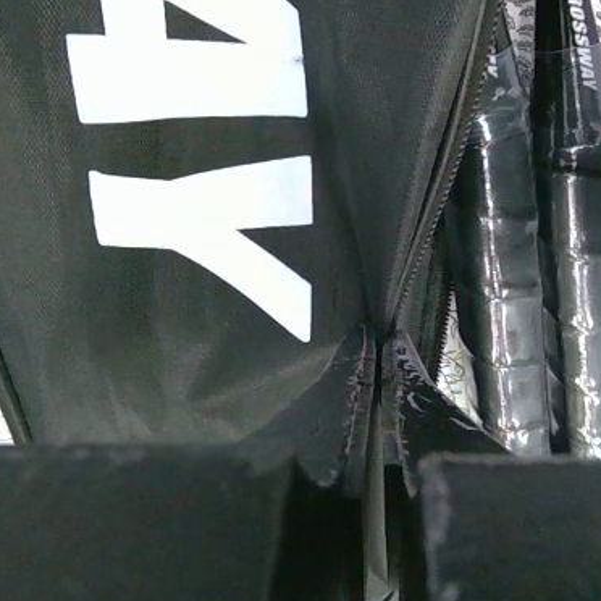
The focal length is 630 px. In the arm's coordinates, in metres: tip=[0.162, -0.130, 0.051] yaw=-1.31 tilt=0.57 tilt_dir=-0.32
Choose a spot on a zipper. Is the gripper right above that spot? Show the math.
Zipper: at (427, 332)
Spot straight below the gripper: (351, 304)
Offset right in the picture ≈ 0.025 m
Offset up in the picture ≈ -0.015 m
Picture right, in the arm's axes = (cos(yaw), sin(yaw)) = (cos(-1.31), sin(-1.31)) = (0.258, -0.966)
Picture up, in the arm's axes = (-sin(yaw), cos(yaw)) = (0.966, 0.258)
Move = offset right · picture right + offset up · picture up = 0.025 · (0.258, -0.966) + (-0.015) · (0.966, 0.258) = (-0.008, -0.028) m
Target = tip + move = (0.162, -0.130) + (-0.008, -0.028) = (0.154, -0.158) m
Length of the move = √((-0.008)² + (-0.028)²) = 0.029 m
Lined up (within 0.02 m)? 0.029 ≥ 0.02, so no
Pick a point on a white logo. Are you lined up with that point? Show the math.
White logo: at (133, 76)
Spot straight below the gripper: (351, 304)
Offset right in the picture ≈ -0.047 m
Offset up in the picture ≈ 0.060 m
Picture right, in the arm's axes = (cos(yaw), sin(yaw)) = (cos(-1.31), sin(-1.31)) = (0.258, -0.966)
Picture up, in the arm's axes = (-sin(yaw), cos(yaw)) = (0.966, 0.258)
Move = offset right · picture right + offset up · picture up = -0.047 · (0.258, -0.966) + 0.060 · (0.966, 0.258) = (0.046, 0.061) m
Target = tip + move = (0.162, -0.130) + (0.046, 0.061) = (0.208, -0.069) m
Length of the move = √(0.046² + 0.061²) = 0.076 m
Lined up (within 0.02 m)? 0.076 ≥ 0.02, so no
